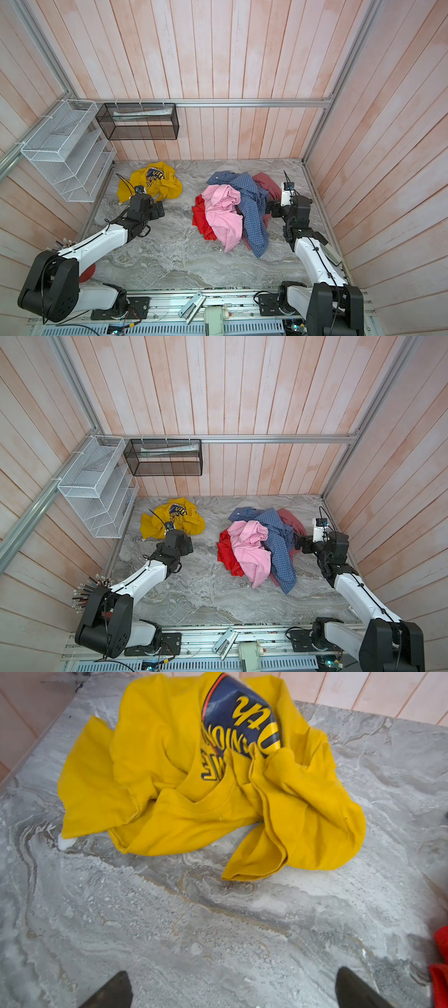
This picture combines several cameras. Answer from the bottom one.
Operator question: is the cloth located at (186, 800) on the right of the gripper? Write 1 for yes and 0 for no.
0
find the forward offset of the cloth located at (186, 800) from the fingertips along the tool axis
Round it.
15cm.
